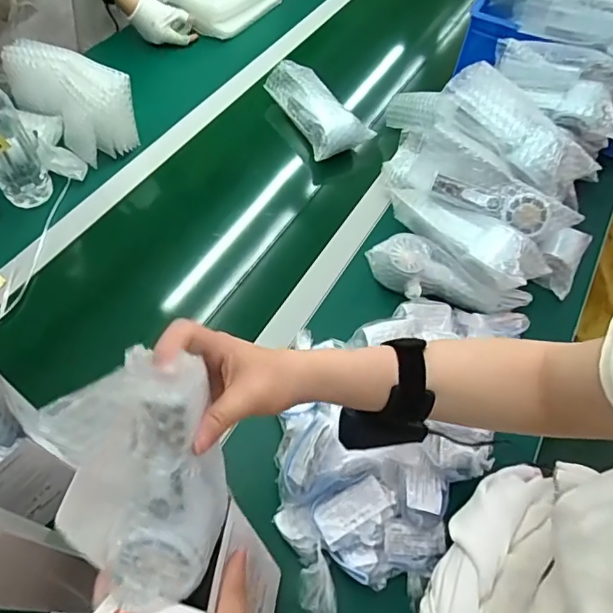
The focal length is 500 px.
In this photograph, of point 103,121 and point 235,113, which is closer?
point 103,121

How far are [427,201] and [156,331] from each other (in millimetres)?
700

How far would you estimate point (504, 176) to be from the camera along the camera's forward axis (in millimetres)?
608

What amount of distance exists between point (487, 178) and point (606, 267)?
901 millimetres

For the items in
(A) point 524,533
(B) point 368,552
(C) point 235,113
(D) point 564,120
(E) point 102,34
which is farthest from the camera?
(E) point 102,34

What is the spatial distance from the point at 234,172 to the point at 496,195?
617 millimetres

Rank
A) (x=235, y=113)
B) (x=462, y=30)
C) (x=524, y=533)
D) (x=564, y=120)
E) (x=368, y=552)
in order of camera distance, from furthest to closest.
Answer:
(x=462, y=30), (x=235, y=113), (x=564, y=120), (x=368, y=552), (x=524, y=533)

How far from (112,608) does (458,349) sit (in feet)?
0.936

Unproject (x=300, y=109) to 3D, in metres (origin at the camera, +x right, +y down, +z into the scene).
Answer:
(-0.011, -0.333, 0.803)

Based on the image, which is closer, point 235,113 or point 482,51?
point 482,51

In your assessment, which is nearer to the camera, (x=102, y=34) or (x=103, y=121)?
(x=103, y=121)

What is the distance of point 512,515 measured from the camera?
17.73 inches

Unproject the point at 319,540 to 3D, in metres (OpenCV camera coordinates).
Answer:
(0.011, 0.217, 0.495)

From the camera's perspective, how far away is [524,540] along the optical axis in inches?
16.99

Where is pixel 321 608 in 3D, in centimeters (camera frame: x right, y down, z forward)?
(1.3, 25.9, 46.3)

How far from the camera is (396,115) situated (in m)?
0.791

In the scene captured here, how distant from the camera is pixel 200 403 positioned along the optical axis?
0.293m

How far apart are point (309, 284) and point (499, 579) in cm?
48.5

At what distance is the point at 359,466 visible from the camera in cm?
50.6

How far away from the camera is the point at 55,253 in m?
0.689

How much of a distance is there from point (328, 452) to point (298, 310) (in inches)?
12.72

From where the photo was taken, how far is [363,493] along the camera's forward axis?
50.2 centimetres

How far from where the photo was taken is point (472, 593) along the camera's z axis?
422 mm
